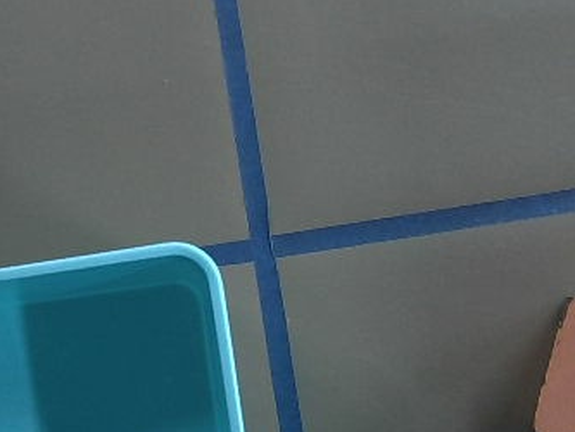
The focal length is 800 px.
distance camera pixel (508,325) Roughly 35.6 cm
Give me the depth of pixel (556,351). Roughly 35.2 cm
From where this photo was taken, how far away is pixel (239,192)? Roughly 35.3 cm
What depth would a depth sensor at the camera report for pixel (406,213)? Roughly 35.8 cm
Tell me the distance from the camera to pixel (73,298). Roughly 34.0 cm
